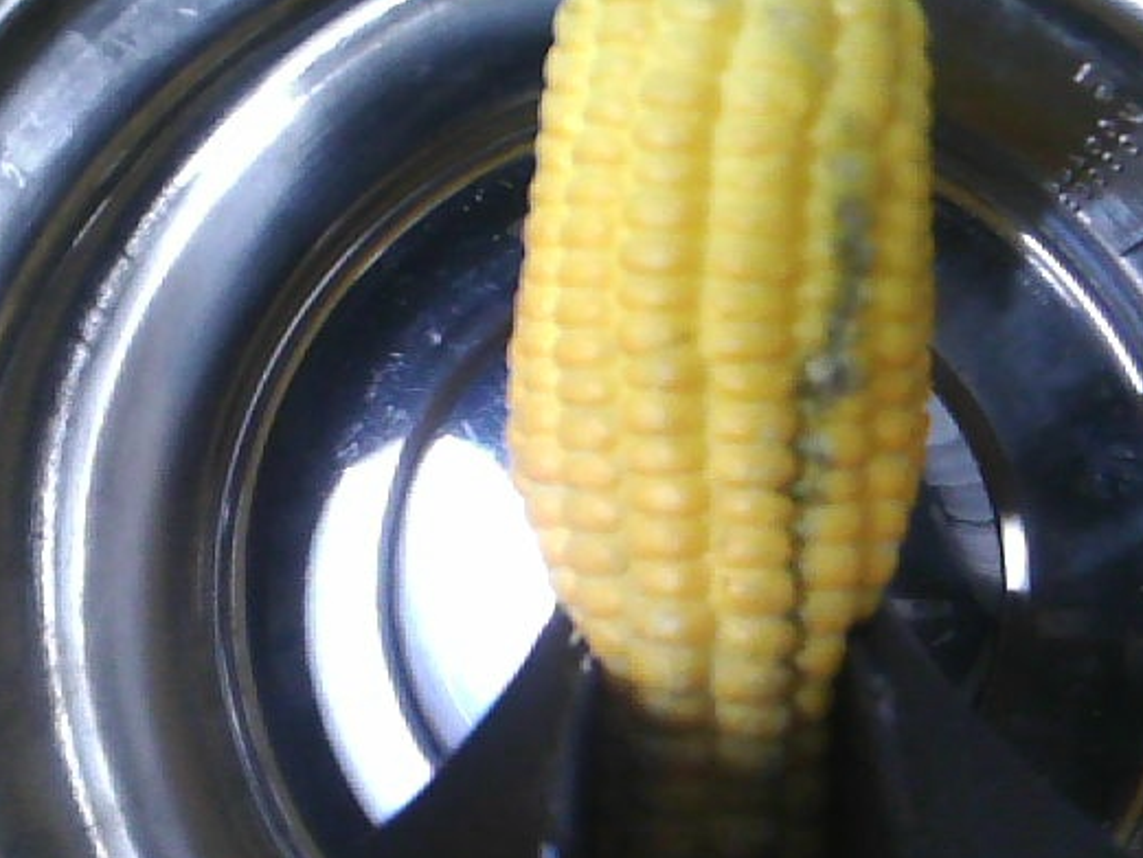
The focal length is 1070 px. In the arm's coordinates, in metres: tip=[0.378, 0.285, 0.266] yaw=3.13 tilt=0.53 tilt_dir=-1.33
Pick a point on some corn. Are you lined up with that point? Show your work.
Corn: pixel (727, 310)
Where the gripper would land: (695, 661)
Error right in the picture ≈ 0.008 m
Error up in the picture ≈ 0.033 m
Picture right, in the arm's axes = (cos(yaw), sin(yaw)) = (cos(3.13), sin(3.13)) = (-1.000, 0.012)
Picture up, in the arm's axes = (-sin(yaw), cos(yaw)) = (-0.012, -1.000)
Move = error right · picture right + error up · picture up = 0.008 · (-1.000, 0.012) + 0.033 · (-0.012, -1.000) = (-0.008, -0.033) m
Target = tip + move = (0.378, 0.285) + (-0.008, -0.033) = (0.370, 0.252) m
Distance to move = √((-0.008)² + (-0.033)²) = 0.034 m
Lined up (within 0.02 m)? 0.034 ≥ 0.02, so no
